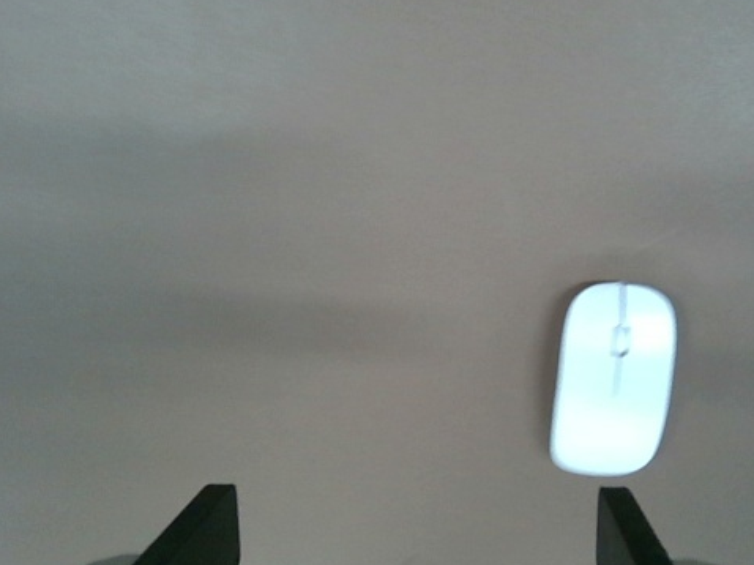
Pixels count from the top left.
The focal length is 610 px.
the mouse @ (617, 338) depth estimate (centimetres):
30.7
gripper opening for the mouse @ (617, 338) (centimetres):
5.8
